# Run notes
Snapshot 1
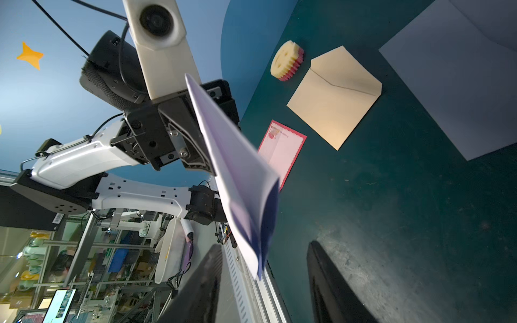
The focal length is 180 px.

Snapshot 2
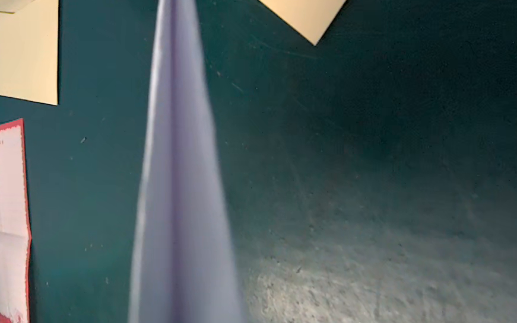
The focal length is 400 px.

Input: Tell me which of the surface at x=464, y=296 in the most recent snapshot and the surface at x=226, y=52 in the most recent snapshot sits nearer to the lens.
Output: the surface at x=464, y=296 in the most recent snapshot
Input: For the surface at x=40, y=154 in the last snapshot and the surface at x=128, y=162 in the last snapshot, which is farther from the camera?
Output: the surface at x=40, y=154 in the last snapshot
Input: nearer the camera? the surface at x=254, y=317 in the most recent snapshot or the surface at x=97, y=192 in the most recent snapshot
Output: the surface at x=254, y=317 in the most recent snapshot
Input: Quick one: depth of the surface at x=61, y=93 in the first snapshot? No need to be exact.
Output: 55 centimetres
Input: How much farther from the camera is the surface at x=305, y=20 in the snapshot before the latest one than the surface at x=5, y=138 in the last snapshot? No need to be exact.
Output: 13 centimetres
